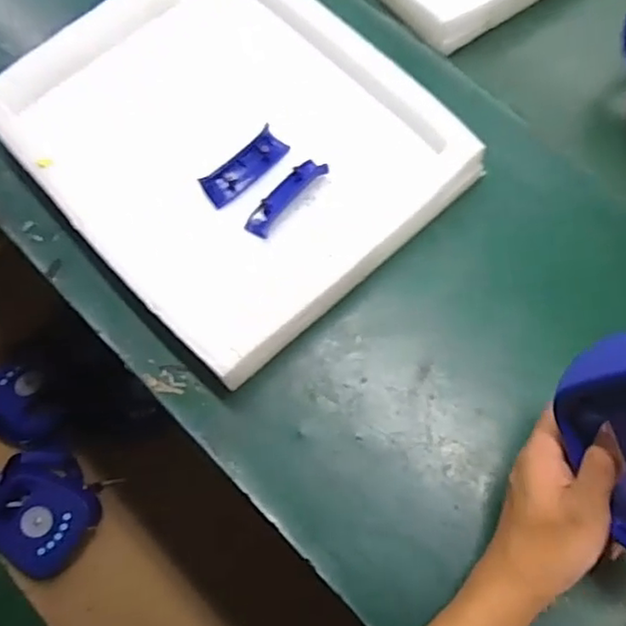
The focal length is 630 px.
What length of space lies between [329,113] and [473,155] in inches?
5.53

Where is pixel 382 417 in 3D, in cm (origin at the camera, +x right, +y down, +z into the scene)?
(5.4, 8.0, 47.9)

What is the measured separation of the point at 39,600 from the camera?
43.62 inches

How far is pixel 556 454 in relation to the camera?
38.5cm

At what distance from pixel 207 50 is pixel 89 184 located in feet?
0.62

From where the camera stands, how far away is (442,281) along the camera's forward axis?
516 mm

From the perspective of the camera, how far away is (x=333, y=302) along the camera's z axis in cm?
48.9

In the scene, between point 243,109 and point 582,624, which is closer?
point 582,624

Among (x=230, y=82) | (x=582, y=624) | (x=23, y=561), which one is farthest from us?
(x=23, y=561)

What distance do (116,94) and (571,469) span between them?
0.51 m

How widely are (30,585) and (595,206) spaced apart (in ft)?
3.60

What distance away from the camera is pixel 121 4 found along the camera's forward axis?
627 millimetres

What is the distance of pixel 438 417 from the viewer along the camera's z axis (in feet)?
1.56

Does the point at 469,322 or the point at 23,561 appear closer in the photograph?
the point at 469,322

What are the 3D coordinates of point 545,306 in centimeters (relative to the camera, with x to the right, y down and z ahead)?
(18.7, -0.5, 49.4)

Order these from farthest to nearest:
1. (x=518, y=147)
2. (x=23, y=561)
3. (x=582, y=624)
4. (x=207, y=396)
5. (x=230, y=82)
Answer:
(x=23, y=561) → (x=230, y=82) → (x=518, y=147) → (x=207, y=396) → (x=582, y=624)

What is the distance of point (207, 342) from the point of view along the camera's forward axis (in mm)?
471

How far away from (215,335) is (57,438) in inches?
34.15

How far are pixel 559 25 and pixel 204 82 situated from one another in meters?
0.38

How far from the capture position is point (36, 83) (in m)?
0.60

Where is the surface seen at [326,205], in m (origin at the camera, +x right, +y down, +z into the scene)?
(0.012, -0.090, 0.537)

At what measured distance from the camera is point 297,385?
1.632 feet

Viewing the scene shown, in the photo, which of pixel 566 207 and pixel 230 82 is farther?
pixel 230 82
